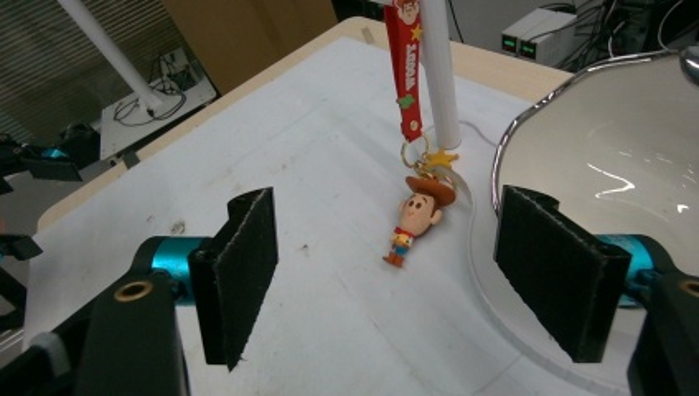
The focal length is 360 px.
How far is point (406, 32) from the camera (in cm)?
22.5
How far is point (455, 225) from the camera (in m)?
0.269
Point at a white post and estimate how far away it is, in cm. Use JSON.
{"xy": [437, 75], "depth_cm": 25.9}
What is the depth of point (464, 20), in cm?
171.4
